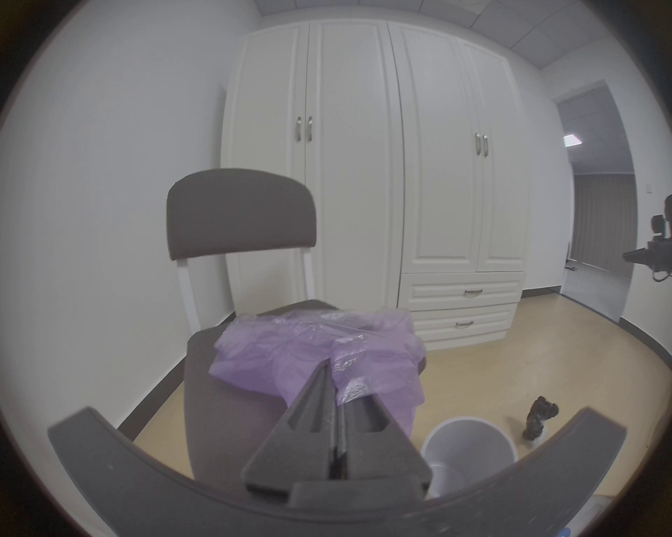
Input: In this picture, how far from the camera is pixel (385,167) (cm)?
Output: I'd say 64.9 centimeters.
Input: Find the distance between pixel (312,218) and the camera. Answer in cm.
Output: Somewhere near 51.7 centimeters.
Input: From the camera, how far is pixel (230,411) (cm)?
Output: It's about 17.2 centimeters away.
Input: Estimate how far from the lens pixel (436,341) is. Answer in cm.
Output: That's 85.9 centimeters.
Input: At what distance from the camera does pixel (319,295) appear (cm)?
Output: Its depth is about 80.0 centimeters.
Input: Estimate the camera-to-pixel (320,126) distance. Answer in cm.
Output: Roughly 61.4 centimeters from the viewpoint.
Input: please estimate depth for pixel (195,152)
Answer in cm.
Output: It's roughly 68.0 centimeters from the lens.
